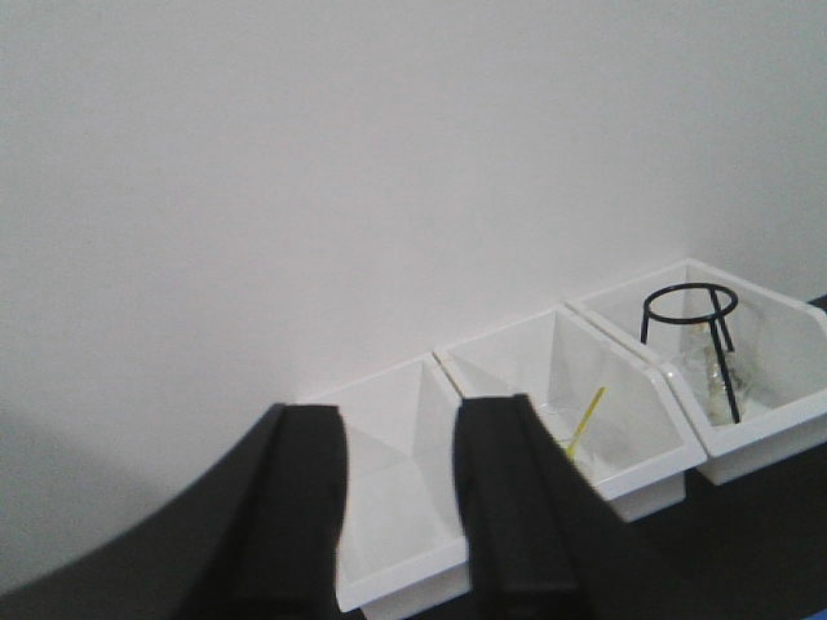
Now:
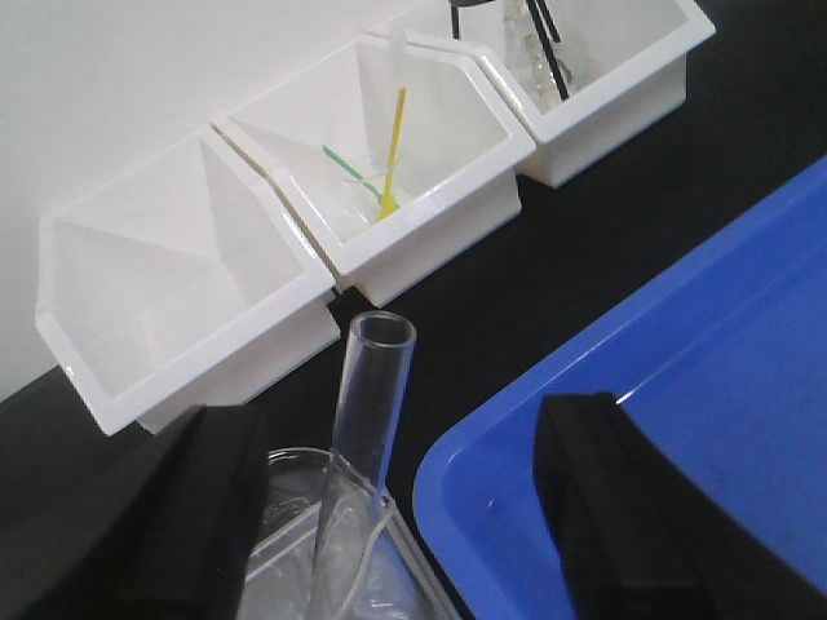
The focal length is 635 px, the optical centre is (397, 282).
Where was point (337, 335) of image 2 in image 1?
hidden
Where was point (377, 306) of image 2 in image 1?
hidden
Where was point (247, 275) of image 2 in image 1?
[436, 483]
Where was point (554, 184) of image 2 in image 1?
[717, 482]
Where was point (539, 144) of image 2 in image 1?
[709, 457]
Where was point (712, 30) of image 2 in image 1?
out of view
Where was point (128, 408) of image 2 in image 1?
[357, 596]
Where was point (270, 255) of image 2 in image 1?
hidden
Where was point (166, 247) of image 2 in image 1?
[375, 439]
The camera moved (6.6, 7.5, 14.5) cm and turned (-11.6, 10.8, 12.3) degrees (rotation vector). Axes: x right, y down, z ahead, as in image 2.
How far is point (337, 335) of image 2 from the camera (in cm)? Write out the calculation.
Match in image 1: hidden, so can't triangulate
Estimated depth: about 42.6 cm
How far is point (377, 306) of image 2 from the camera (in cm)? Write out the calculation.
Match in image 1: hidden, so can't triangulate
Estimated depth: about 43.2 cm
